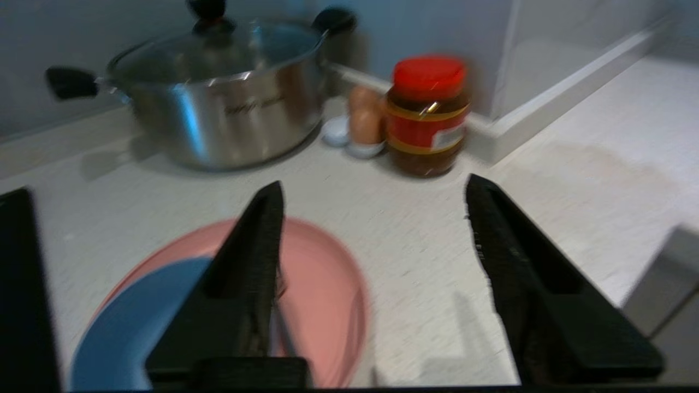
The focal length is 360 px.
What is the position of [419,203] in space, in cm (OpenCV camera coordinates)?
(7.2, 0.5, 35.8)

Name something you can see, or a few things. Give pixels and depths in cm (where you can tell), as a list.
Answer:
- pale-blue bowl (147, 311)
- red-lidded jar (428, 114): 34.1 cm
- egg (364, 114): 40.7 cm
- lidded steel pot (229, 109): 37.0 cm
- pink plate (323, 283)

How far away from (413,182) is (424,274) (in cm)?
12.1

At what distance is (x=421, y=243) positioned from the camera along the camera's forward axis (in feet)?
1.049

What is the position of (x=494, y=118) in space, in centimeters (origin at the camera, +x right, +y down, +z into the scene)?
(16.2, -8.8, 39.0)

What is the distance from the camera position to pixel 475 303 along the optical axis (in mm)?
271

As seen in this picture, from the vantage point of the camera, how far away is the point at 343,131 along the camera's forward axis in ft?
1.456

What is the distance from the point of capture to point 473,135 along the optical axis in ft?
1.300

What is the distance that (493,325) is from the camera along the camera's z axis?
0.257 metres

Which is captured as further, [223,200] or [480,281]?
[223,200]

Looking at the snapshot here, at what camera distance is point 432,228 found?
0.332 metres

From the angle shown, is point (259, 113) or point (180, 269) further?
point (259, 113)

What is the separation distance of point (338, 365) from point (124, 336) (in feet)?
0.485

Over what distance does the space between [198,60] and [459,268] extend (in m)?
0.420

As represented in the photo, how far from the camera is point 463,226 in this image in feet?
1.080

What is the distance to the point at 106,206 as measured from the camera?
409 mm

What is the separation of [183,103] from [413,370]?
0.325m
